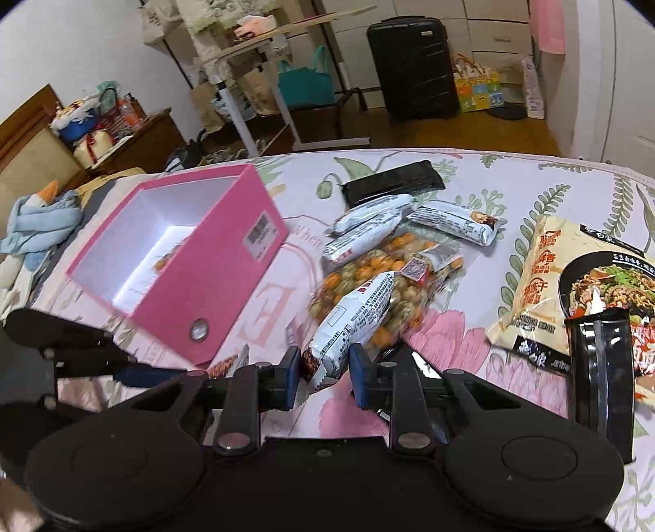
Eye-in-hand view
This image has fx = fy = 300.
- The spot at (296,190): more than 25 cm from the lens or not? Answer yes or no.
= yes
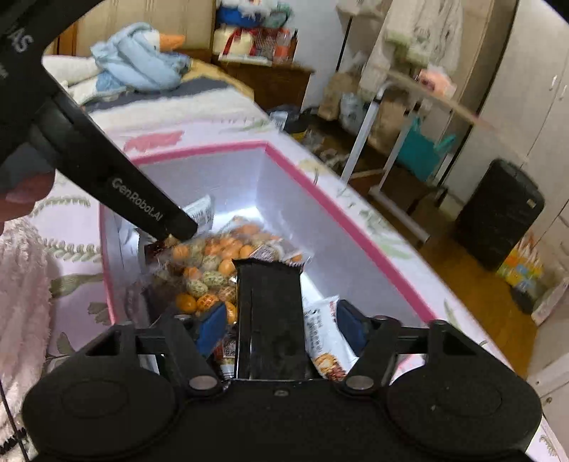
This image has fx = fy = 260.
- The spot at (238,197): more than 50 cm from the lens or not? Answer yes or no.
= no
